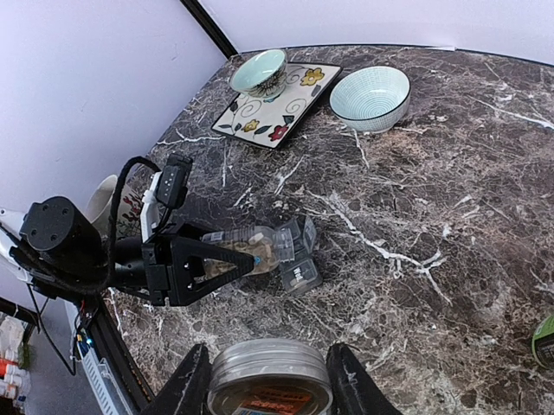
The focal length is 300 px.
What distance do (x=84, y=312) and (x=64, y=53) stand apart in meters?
0.611

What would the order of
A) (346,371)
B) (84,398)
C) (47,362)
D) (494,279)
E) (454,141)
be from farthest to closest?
(47,362) > (84,398) > (454,141) > (494,279) > (346,371)

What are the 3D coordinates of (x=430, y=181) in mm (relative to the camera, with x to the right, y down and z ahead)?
(187, -30, 307)

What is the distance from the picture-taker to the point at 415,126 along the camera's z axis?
35.5 cm

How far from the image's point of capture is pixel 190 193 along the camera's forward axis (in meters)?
0.533

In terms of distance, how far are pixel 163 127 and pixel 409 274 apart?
2.436ft

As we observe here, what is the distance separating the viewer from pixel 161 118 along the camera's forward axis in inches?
30.55

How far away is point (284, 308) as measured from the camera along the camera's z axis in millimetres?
324

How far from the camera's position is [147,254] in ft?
0.830

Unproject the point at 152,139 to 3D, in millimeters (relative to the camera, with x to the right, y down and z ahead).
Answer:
(-327, -192, 777)

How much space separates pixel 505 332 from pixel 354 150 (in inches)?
11.46

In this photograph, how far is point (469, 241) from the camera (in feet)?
0.825

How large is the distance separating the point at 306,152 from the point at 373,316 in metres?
0.256

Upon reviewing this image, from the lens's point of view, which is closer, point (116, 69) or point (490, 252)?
point (490, 252)

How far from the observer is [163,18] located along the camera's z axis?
0.679 m

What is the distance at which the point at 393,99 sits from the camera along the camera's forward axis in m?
0.357

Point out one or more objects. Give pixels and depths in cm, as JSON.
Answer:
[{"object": "jar", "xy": [270, 363], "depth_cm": 8.4}]

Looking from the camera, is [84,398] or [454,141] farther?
[84,398]
